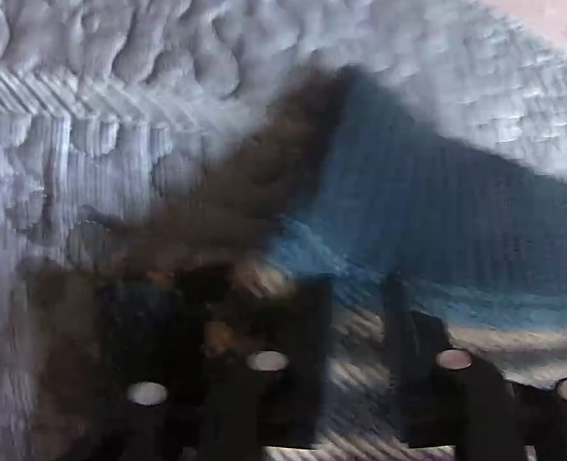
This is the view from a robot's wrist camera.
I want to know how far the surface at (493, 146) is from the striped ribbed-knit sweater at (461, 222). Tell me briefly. The surface at (493, 146) and the striped ribbed-knit sweater at (461, 222) are 7.0 cm apart.
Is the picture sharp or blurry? Blurry
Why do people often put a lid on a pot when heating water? A lid keeps heat in, so the water boils sooner.
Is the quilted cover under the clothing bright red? No, the quilted cover is grey.
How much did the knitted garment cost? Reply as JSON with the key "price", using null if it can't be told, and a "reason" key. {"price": null, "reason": "A photo can't show what the garment cost."}
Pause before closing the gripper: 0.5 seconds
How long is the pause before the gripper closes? 0.5 seconds
